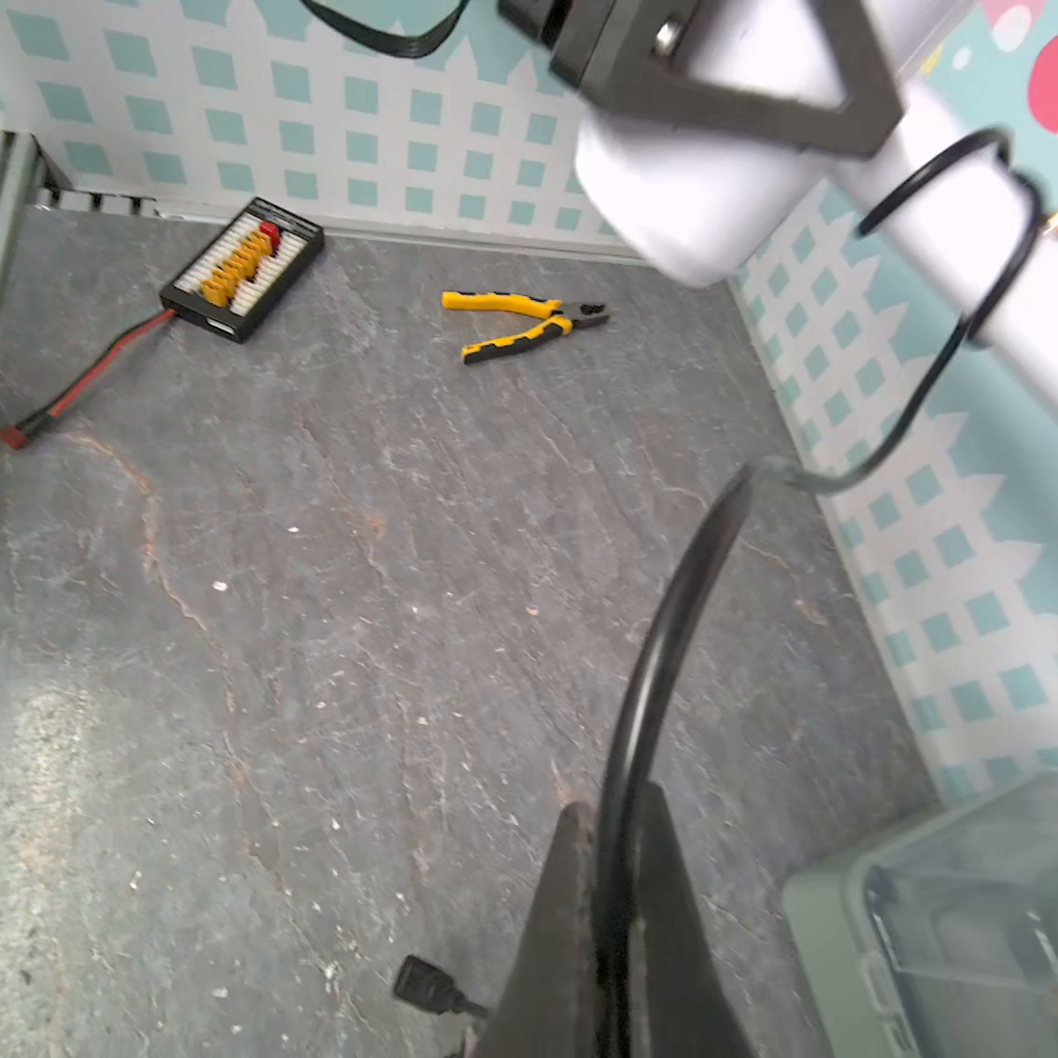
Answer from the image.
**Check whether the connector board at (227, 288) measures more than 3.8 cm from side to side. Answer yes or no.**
Yes

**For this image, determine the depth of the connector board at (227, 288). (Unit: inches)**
19.5

